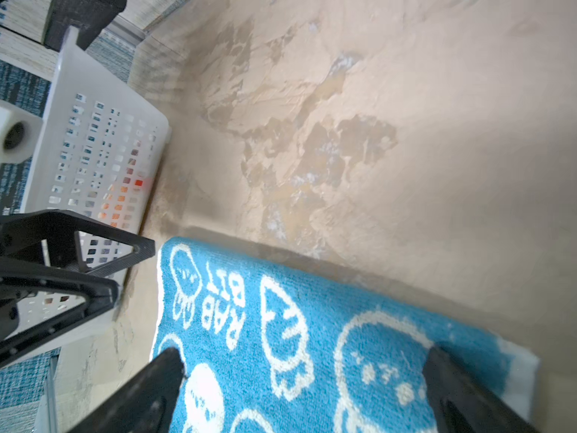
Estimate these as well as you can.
Query: aim check on the cloth at (304, 353), tolerance 0.56 inches
Return JSON.
Result: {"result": false}
Query: Side of the white basket at (104, 134) with respect to the end effector: left or right? Return JSON.
Result: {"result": "left"}
Query: Measured only along the gripper's pointing direction, how far away from the fingertips is the cloth at (304, 353)? Use inches. Return JSON.
Result: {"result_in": 1.1}
Query: The white basket at (104, 134) relative to the end effector axis, up/down, as seen from the wrist camera? Use inches. Return JSON. Use signs: + is up.
Result: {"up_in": 1.8}
Query: From the tips of the fingers, how far forward along the approach axis is the white basket at (104, 134)? Use inches. Return JSON.
Result: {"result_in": 8.2}
